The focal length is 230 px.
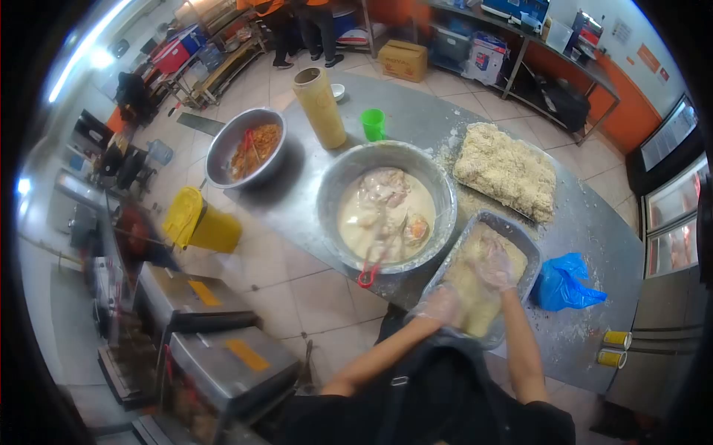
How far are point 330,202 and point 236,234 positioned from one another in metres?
1.37

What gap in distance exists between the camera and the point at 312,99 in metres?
0.55

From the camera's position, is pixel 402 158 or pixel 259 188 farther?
pixel 259 188

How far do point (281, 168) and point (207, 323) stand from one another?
0.85m

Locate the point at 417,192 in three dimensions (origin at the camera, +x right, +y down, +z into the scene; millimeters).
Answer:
(155, -124, 702)

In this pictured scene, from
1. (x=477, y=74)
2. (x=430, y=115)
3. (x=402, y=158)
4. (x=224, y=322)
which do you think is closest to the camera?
(x=402, y=158)

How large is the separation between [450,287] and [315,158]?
2.089 feet

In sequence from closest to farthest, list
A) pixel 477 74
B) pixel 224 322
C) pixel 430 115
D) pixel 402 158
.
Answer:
pixel 402 158
pixel 430 115
pixel 224 322
pixel 477 74

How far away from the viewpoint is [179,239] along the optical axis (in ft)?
3.72

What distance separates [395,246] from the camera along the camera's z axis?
63.2 cm

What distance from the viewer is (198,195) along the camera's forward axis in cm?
125.8

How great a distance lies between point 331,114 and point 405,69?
1748 mm

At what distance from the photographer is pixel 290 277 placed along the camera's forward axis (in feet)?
5.08

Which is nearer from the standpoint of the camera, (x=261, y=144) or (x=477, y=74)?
(x=261, y=144)

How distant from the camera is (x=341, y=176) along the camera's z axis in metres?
0.68

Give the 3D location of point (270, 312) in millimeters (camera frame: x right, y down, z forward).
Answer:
(-688, 570, 1431)

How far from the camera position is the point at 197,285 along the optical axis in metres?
1.06

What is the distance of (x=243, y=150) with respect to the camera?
84.3 centimetres

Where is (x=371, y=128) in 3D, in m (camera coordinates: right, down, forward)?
(0.009, -0.338, 0.696)

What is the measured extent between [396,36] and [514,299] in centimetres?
271.8

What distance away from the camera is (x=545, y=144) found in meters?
1.81

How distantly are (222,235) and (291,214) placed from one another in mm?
1230

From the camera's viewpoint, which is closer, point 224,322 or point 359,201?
point 359,201
